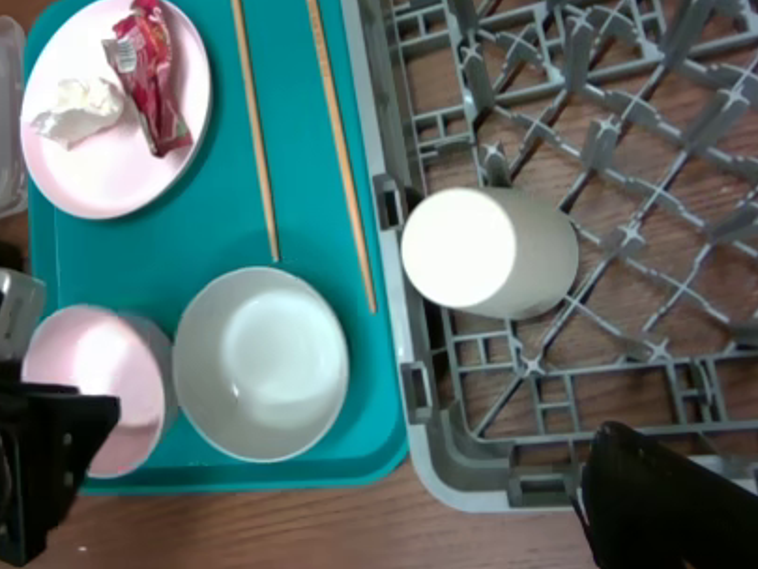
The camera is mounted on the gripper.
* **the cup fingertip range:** 203 mm.
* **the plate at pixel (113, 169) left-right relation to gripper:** Left.
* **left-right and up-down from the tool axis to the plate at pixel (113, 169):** 149 mm to the left / 88 mm down.
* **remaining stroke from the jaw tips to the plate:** 397 mm.
